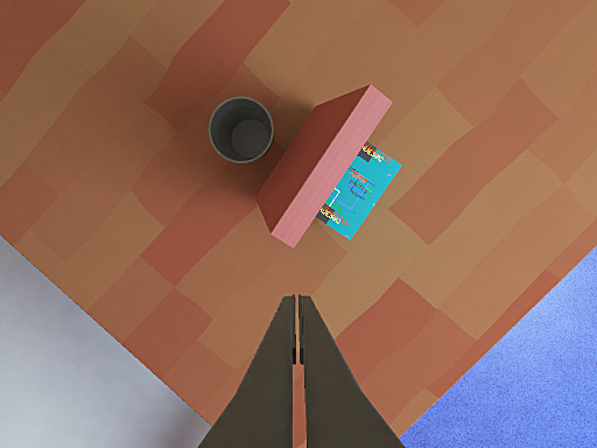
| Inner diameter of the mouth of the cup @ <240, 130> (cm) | 5.6 |
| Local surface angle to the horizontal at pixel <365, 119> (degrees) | 14 |
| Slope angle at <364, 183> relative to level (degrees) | 0 |
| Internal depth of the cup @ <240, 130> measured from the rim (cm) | 5.5 |
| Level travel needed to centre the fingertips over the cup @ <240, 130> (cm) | 10.9 |
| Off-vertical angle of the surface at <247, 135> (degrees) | 90 |
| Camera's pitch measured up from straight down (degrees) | 5 |
